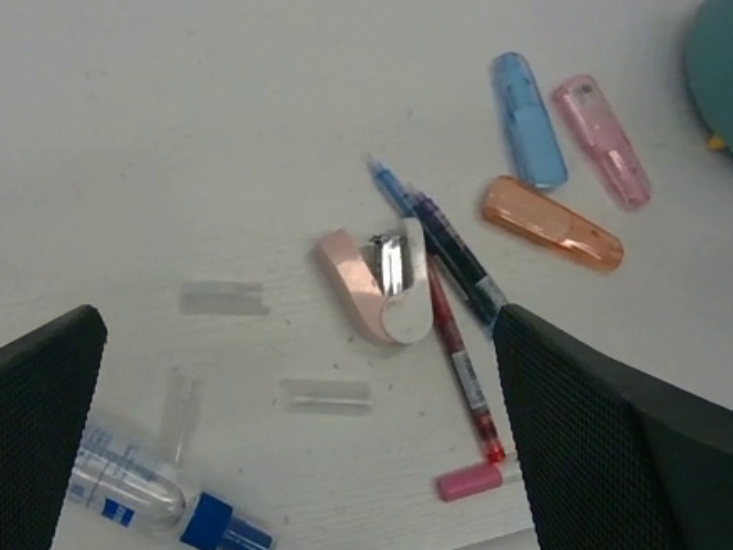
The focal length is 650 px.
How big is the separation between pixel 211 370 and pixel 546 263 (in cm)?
19.2

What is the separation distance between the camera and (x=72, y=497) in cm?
27.2

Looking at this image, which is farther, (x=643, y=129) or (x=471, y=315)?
(x=643, y=129)

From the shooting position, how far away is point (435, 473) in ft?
1.101

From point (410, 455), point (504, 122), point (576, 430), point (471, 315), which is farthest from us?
point (504, 122)

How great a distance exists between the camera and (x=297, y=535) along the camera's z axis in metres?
0.314

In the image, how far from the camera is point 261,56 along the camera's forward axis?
0.357m

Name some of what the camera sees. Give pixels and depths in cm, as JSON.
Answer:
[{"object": "pink highlighter", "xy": [601, 139], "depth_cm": 38.3}, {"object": "blue pen", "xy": [392, 188], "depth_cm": 35.3}, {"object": "orange highlighter", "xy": [551, 223], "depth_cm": 36.4}, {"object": "blue highlighter", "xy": [526, 117], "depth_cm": 37.4}, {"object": "red pen", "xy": [459, 368], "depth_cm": 34.2}]

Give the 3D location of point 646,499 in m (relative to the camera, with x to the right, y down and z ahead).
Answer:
(0.036, 0.029, 0.086)

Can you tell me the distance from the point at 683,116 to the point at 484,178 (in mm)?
144

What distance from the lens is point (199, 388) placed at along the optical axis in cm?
31.6

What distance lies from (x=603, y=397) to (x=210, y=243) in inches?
10.35

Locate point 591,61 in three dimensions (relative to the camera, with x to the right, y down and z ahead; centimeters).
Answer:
(13.9, -13.3, 40.7)

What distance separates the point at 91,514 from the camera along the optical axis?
295 millimetres

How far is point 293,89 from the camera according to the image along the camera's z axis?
35.8 centimetres

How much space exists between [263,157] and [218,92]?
0.145 ft

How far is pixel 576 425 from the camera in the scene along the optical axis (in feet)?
0.347

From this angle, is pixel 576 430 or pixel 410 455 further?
pixel 410 455
